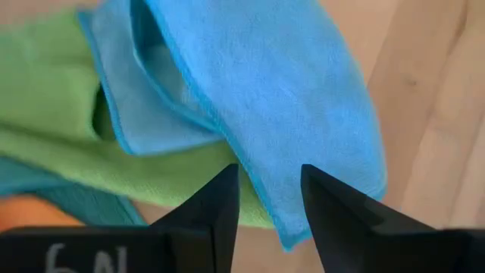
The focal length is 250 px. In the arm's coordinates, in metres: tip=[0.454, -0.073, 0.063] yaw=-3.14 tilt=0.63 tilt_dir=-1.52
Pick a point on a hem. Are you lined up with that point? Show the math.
Hem: at (261, 199)
Going straight down, the gripper lands at: (259, 185)
Error right in the image ~ 0.002 m
Error up in the image ~ -0.008 m
Image right, in the arm's axes = (cos(yaw), sin(yaw)) = (cos(-3.14), sin(-3.14)) = (-1.000, -0.002)
Image up, in the arm's axes = (-sin(yaw), cos(yaw)) = (0.002, -1.000)
Move = error right * image right + error up * image up = 0.002 * (-1.000, -0.002) + (-0.008) * (0.002, -1.000) = (-0.002, 0.008) m
Goal = tip + move = (0.454, -0.073) + (-0.002, 0.008) = (0.452, -0.065) m
Distance to move = sqrt((-0.002)**2 + 0.008**2) = 0.008 m
Lined up (within 0.02 m)? 0.008 < 0.02, so yes
